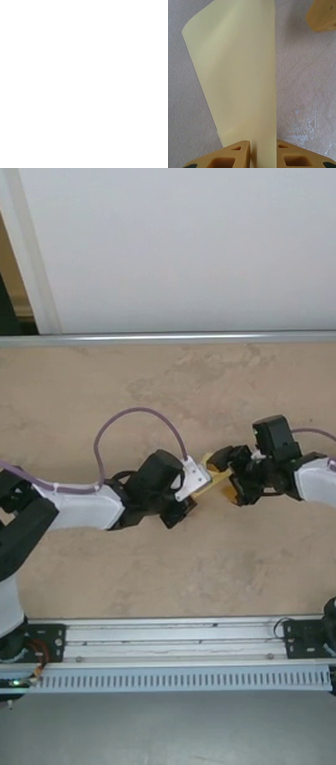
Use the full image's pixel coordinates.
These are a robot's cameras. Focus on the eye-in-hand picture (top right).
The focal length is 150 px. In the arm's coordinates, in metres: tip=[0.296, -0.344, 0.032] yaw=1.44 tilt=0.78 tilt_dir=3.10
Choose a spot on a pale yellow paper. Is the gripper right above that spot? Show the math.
Pale yellow paper: at (240, 73)
Where the gripper would land: (258, 145)
Error right in the image: about -0.016 m
Error up in the image: about 0.055 m
Image right, in the arm's axes = (cos(yaw), sin(yaw)) = (cos(1.44), sin(1.44)) = (0.130, 0.991)
Image up, in the arm's axes = (-sin(yaw), cos(yaw)) = (-0.991, 0.130)
Move = error right * image right + error up * image up = -0.016 * (0.130, 0.991) + 0.055 * (-0.991, 0.130) = (-0.057, -0.009) m
Goal = tip + move = (0.296, -0.344) + (-0.057, -0.009) = (0.239, -0.353) m
Distance to move = sqrt((-0.057)^2 + (-0.009)^2) = 0.058 m
Lined up (within 0.02 m)? 0.058 >= 0.02, so no
